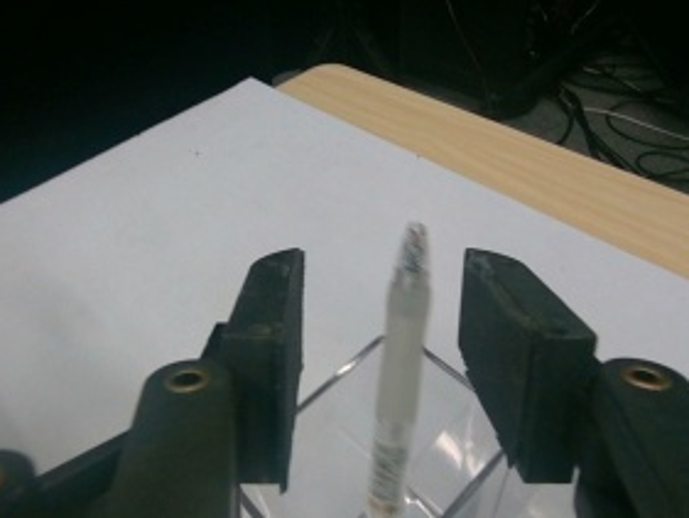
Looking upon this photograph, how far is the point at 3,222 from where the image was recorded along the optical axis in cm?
37.2

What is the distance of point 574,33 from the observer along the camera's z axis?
162.9 cm

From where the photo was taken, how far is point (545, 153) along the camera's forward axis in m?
0.40

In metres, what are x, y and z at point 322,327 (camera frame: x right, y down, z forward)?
(-0.012, 0.036, 0.281)

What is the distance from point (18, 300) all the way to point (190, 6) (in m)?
0.84

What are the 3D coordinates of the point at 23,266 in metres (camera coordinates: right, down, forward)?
(-0.206, 0.005, 0.337)

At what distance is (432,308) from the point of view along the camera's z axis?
0.28 meters

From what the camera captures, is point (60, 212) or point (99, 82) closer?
point (60, 212)

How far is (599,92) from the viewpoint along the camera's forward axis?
1.61m

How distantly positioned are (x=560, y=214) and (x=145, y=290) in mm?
266

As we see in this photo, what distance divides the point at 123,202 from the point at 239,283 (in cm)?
12.7

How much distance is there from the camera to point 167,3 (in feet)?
3.07

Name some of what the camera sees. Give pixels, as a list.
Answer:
- pale pen (398, 374)
- holder (435, 467)

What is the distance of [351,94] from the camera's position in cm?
49.0

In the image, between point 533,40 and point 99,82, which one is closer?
point 99,82

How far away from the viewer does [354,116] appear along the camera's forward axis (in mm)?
462

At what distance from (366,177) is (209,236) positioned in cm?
11.3

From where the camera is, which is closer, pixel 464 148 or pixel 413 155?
pixel 413 155
